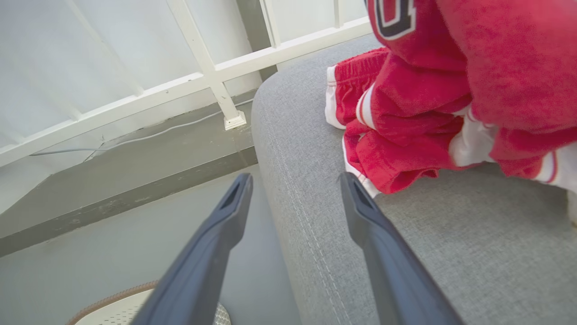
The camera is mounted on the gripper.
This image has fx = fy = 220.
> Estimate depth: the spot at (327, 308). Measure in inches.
about 5.6 in
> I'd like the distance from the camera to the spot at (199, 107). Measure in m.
about 0.852 m
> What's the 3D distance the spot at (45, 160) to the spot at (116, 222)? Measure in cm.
about 41.0 cm
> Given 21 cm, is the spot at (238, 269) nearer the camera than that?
no
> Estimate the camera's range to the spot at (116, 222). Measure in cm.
about 65.0 cm
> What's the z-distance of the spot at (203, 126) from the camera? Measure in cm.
about 75.1 cm
